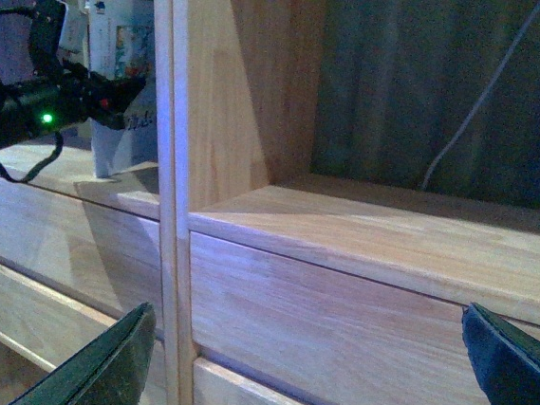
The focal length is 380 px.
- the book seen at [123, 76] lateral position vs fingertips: Left: 0.179m.
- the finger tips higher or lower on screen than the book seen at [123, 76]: Lower.
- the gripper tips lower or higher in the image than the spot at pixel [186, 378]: Higher.
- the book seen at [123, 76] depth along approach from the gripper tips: 0.375m.
